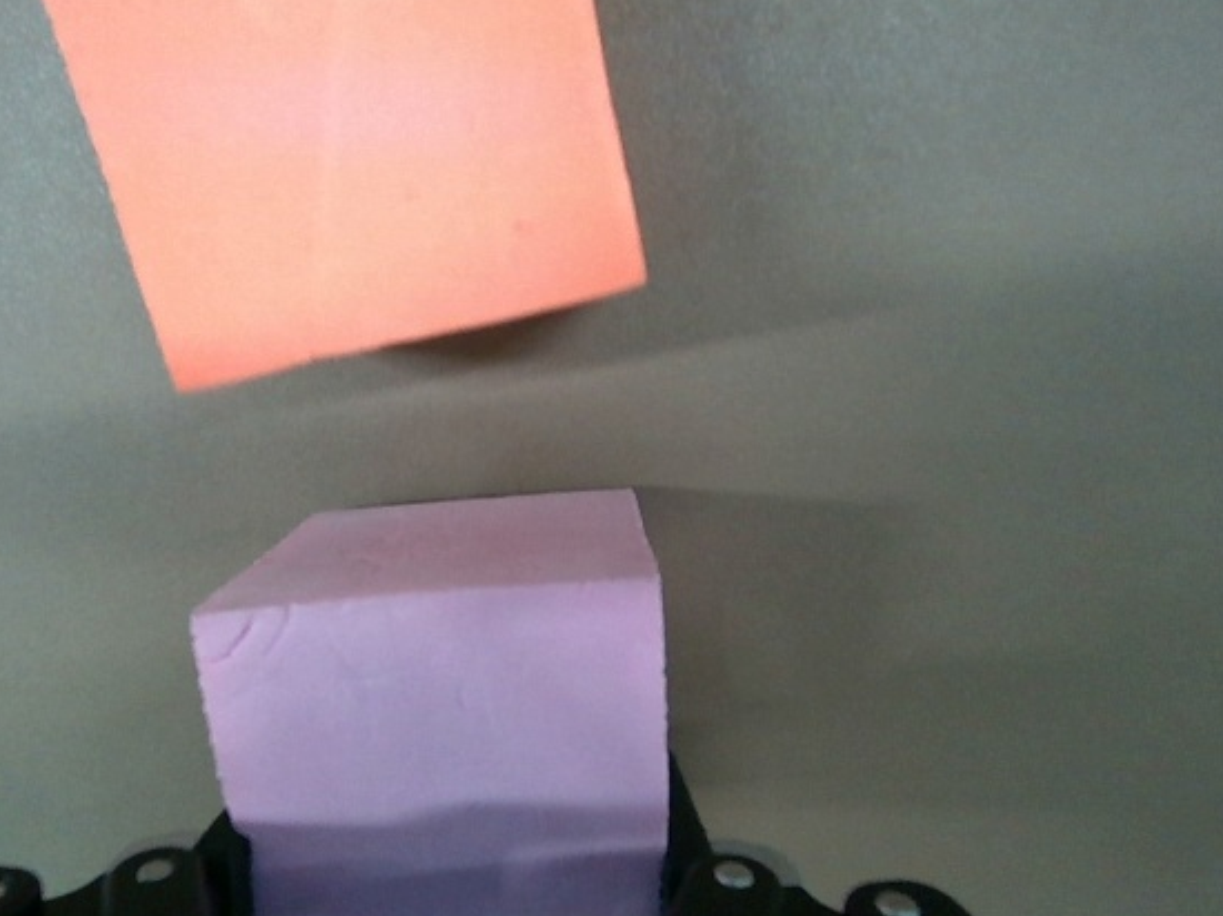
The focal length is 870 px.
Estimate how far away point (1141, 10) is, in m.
0.135
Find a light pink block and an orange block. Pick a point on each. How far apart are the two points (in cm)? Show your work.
Light pink block: pixel (434, 676), depth ≈ 11.4 cm
Orange block: pixel (359, 150), depth ≈ 9.6 cm
Gap across the image ≈ 6.3 cm
Depth gap = 11.4 - 9.6 = 1.8 cm
Straight-line distance = √(gap across the image² + depth gap²) = √(6.3² + 1.8²) = 6.6 cm
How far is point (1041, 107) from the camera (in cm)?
14.0
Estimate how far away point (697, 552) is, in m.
0.164
